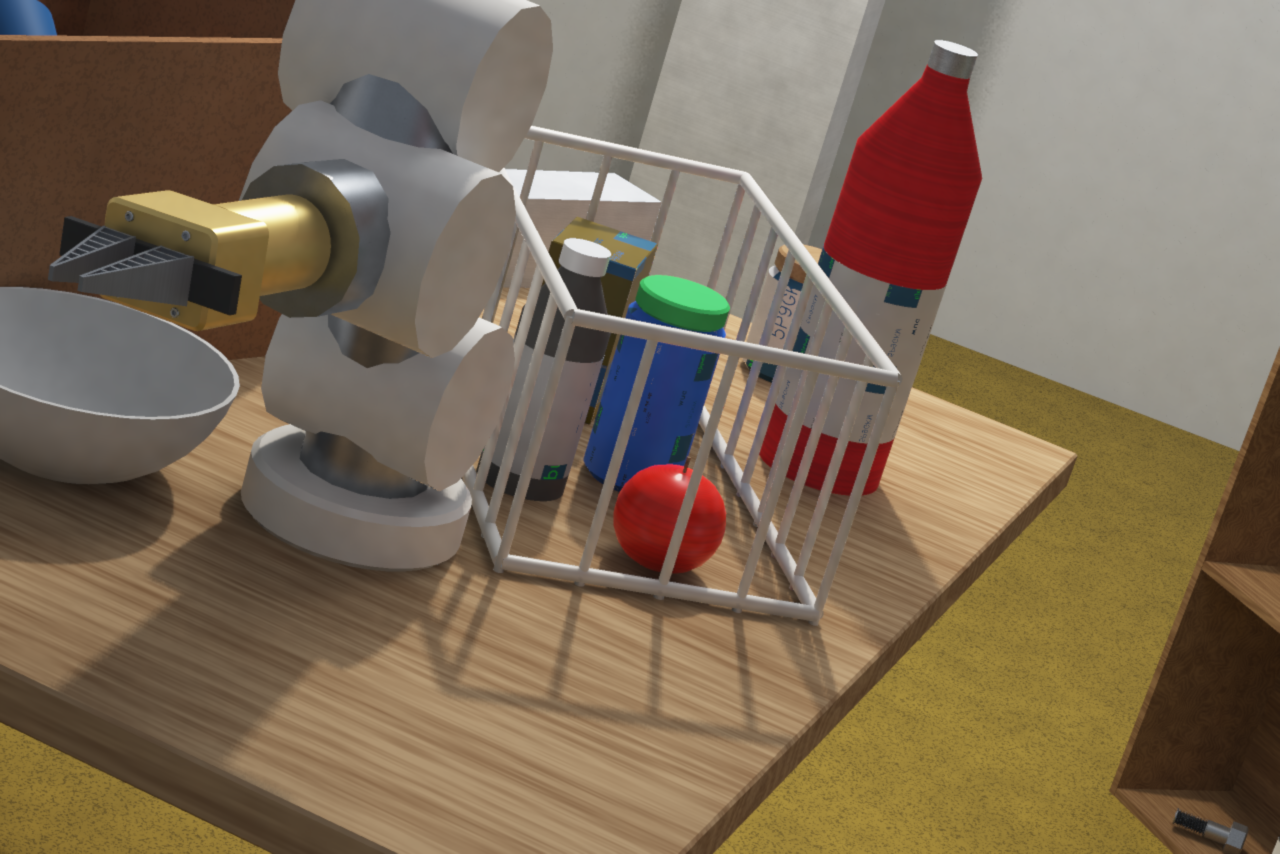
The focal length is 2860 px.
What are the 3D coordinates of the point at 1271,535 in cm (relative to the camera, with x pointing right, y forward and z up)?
(67.9, 307.5, -11.7)

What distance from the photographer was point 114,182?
1.73m

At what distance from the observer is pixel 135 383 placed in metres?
1.72

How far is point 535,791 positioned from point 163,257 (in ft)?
1.11

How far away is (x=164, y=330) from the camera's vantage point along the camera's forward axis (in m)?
1.72

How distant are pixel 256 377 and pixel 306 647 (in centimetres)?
37.8

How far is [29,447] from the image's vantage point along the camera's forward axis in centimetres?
158.0

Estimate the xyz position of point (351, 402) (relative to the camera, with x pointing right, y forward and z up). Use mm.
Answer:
(-163, 1614, 14)

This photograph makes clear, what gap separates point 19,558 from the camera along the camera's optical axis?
1.52m

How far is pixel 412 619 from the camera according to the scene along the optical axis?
159.1cm

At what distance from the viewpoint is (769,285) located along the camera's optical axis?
2132 millimetres

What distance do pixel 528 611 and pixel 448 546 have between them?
0.06 m

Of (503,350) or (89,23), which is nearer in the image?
(503,350)

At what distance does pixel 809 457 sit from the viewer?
180.1 cm

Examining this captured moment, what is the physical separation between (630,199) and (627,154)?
23.8 cm

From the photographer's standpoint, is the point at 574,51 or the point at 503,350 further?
the point at 574,51

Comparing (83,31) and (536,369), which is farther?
(83,31)
